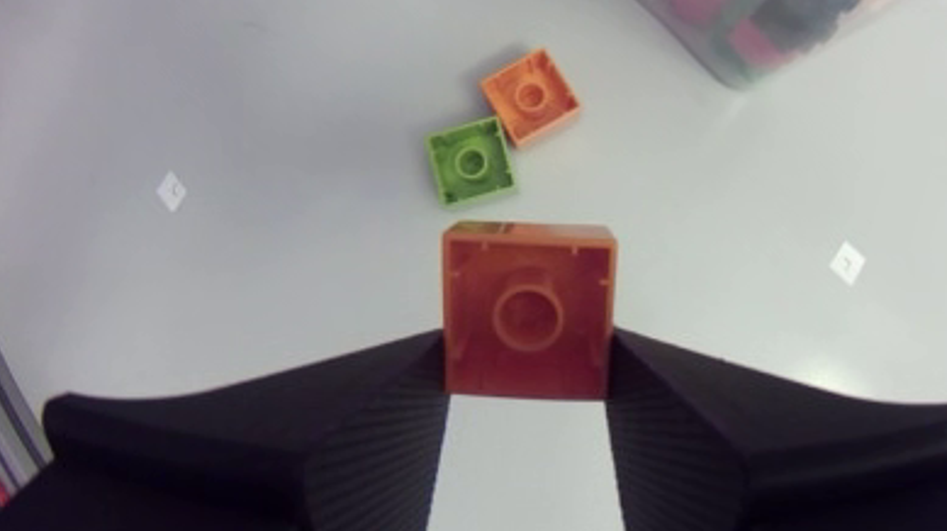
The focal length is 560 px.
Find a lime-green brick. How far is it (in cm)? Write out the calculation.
Location: (471, 159)
Endpoints: (433, 172), (508, 151)
Size in pixels = √((508 - 433)² + (172 - 151)²) = 78 px
Actual size ≈ 3.3 cm
Depth = focal length × actual size / size in pixels = 560 × 3.3 / 78 = 23.7 cm
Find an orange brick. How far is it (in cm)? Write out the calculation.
Location: (534, 96)
Endpoints: (496, 116), (563, 76)
Size in pixels = √((563 - 496)² + (116 - 76)²) = 78 px
Actual size ≈ 3.3 cm
Depth = focal length × actual size / size in pixels = 560 × 3.3 / 78 = 23.7 cm
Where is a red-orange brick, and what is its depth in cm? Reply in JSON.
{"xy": [529, 303], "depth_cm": 10.2}
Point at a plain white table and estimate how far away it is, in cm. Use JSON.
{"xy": [215, 30], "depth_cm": 26.6}
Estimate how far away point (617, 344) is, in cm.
9.7
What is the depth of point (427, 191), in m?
0.247
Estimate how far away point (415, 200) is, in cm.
24.7
